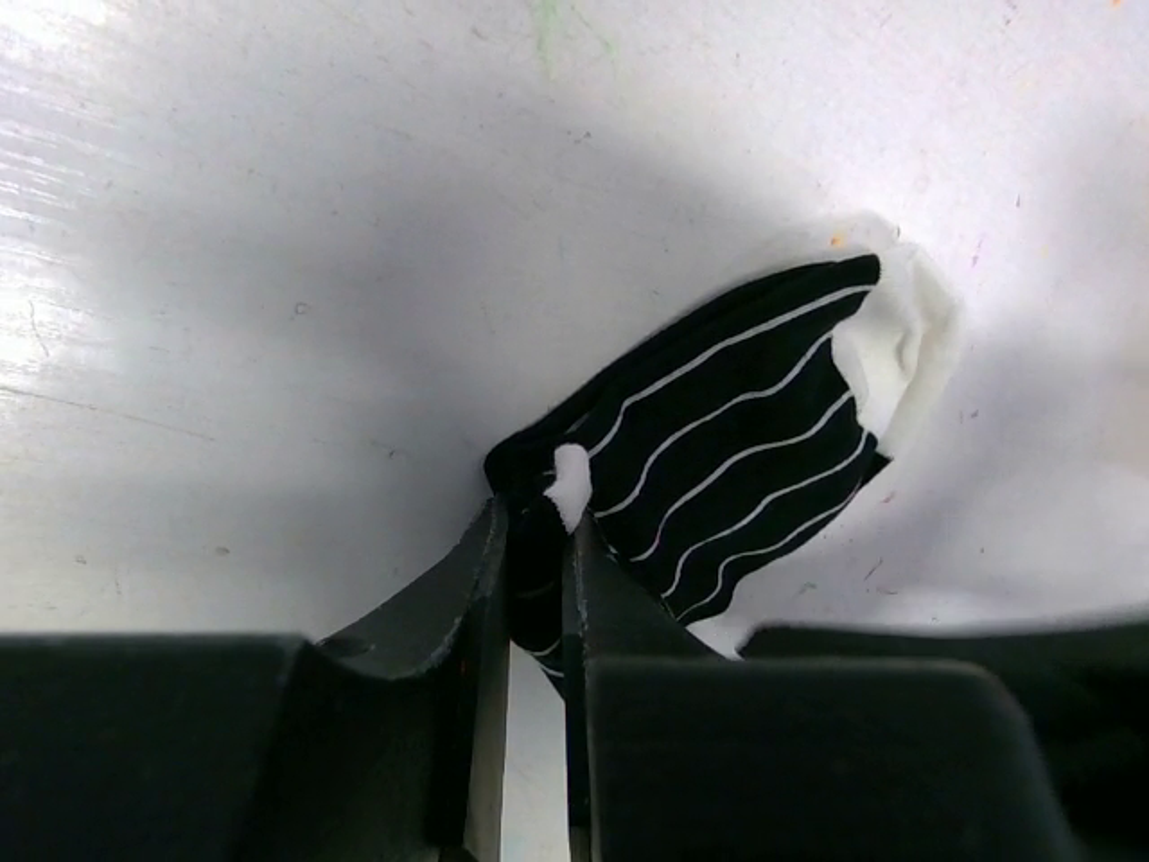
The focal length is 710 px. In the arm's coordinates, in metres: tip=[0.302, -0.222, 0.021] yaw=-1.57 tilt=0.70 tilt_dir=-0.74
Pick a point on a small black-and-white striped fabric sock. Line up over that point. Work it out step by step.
Small black-and-white striped fabric sock: at (727, 439)
Where the gripper would land: (543, 519)
Error right in the image ≈ 0.052 m
Error up in the image ≈ 0.008 m
Image right, in the arm's axes = (cos(yaw), sin(yaw)) = (cos(-1.57), sin(-1.57)) = (0.001, -1.000)
Image up, in the arm's axes = (-sin(yaw), cos(yaw)) = (1.000, 0.001)
Move = error right × image right + error up × image up = 0.052 × (0.001, -1.000) + 0.008 × (1.000, 0.001) = (0.008, -0.052) m
New position = tip + move = (0.302, -0.222) + (0.008, -0.052) = (0.310, -0.274) m
Length of the move = √(0.008² + (-0.052)²) = 0.053 m
Lined up before moving (within 0.02 m)? 0.053 ≥ 0.02, so no
